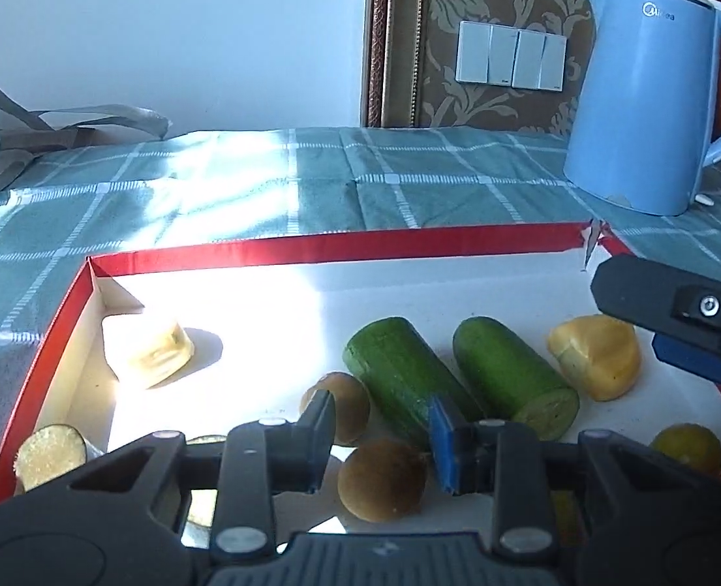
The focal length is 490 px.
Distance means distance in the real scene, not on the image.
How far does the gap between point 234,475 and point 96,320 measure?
0.663 ft

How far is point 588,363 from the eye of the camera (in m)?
0.20

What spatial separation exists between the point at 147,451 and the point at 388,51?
0.61 metres

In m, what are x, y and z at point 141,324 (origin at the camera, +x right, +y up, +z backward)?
(-0.100, -0.015, -0.207)

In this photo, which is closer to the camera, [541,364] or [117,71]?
[541,364]

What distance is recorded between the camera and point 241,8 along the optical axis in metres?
0.57

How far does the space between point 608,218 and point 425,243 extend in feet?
0.73

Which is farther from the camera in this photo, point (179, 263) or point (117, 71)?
point (117, 71)

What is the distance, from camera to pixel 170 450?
3.45 inches

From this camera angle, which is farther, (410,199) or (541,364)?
(410,199)

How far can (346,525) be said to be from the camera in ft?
0.52

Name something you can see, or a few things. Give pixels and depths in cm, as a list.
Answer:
- blue kettle [655,97]: 36.9 cm
- green checked cloth [270,182]: 41.4 cm
- shallow red-rimmed box [296,252]: 26.6 cm
- greenish citrus [688,446]: 15.1 cm
- eggplant slice [49,453]: 13.7 cm
- yellow chunk [596,355]: 20.4 cm

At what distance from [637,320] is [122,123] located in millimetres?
561

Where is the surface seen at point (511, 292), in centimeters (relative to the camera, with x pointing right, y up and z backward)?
(8.9, 0.0, -27.7)

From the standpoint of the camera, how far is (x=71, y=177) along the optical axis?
1.388 feet

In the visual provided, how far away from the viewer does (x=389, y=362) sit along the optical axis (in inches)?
7.51

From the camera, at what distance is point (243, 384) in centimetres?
21.4

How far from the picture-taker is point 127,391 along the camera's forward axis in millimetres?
205
